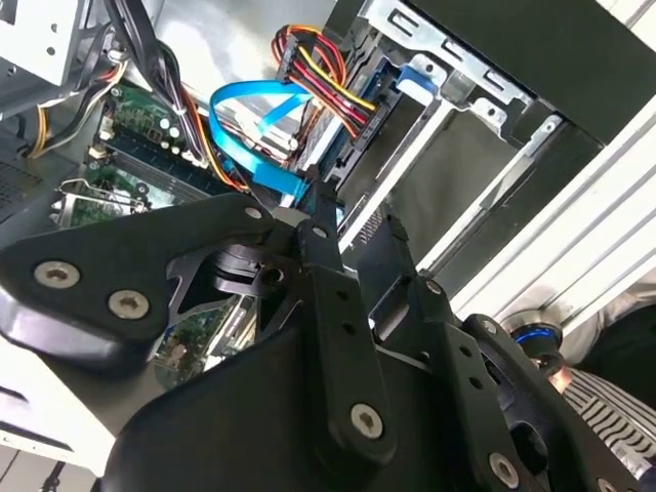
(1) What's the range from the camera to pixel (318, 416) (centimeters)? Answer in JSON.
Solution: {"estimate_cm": 6.4}
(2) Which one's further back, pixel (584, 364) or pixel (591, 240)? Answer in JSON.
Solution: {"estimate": "pixel (584, 364)"}
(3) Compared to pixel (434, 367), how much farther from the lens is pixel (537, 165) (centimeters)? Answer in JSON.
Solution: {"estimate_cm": 9.2}
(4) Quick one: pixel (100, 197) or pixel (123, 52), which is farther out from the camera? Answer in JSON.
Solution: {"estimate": "pixel (100, 197)"}
